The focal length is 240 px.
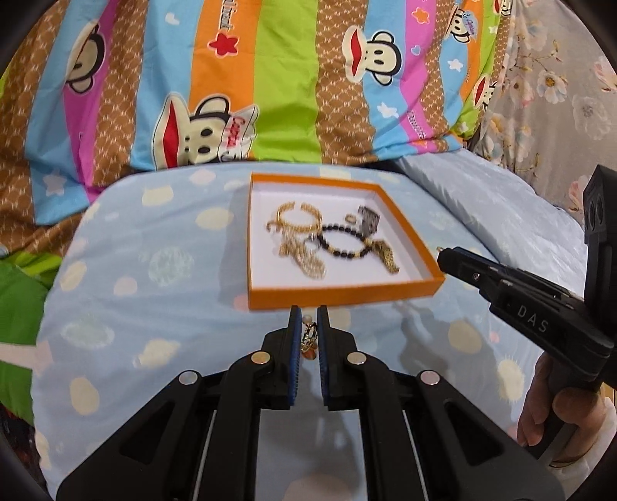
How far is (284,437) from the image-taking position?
0.128m

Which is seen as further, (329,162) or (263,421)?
(329,162)

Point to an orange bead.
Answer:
(310,353)

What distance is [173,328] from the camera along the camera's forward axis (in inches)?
6.71

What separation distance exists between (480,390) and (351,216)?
0.281 meters

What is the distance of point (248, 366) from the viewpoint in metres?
0.073

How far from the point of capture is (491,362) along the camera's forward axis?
7.39 inches

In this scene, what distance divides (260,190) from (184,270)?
17.3 centimetres

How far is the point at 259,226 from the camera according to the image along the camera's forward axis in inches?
11.18

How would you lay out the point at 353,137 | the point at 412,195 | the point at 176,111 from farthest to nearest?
the point at 353,137 → the point at 412,195 → the point at 176,111

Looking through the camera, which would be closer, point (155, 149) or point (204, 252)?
point (204, 252)

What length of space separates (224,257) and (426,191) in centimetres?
45.1

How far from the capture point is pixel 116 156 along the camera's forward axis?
317mm

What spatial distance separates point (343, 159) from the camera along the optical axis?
0.506m

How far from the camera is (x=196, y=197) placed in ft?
1.003

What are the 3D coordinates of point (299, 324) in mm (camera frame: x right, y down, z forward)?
(-4, 33, 104)

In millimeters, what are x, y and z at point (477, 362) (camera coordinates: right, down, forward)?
(184, 121, 188)

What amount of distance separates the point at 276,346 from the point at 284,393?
25 millimetres
